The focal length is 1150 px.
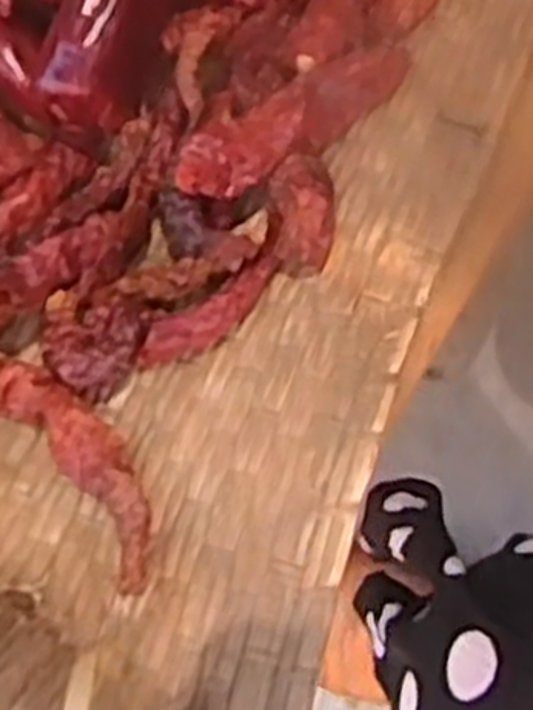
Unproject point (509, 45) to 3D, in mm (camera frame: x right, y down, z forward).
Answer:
(67, -86, 313)

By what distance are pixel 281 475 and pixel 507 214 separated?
92 millimetres

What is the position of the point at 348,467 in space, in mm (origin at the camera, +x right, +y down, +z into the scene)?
(20, 26, 275)

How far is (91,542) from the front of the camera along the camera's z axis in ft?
0.936

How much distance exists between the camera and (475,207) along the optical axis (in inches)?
11.68

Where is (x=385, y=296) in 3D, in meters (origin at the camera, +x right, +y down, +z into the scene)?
(0.030, -0.015, 0.291)

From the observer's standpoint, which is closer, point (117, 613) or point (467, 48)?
point (117, 613)

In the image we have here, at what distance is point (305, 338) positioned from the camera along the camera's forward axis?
0.292 m

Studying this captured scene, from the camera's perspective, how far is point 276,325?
0.297 metres

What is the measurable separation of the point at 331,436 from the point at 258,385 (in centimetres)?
2.5

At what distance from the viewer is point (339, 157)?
1.033ft

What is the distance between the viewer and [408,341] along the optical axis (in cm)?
28.5

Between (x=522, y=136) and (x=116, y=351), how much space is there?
12.2 cm

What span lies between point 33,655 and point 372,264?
0.123 m

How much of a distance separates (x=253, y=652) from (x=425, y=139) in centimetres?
14.1

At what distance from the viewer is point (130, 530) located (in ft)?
0.904

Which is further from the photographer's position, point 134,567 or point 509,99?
point 509,99

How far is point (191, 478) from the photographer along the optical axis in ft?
0.938

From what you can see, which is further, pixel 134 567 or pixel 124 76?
pixel 124 76

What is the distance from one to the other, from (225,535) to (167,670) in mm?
33

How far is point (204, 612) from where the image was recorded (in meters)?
0.270
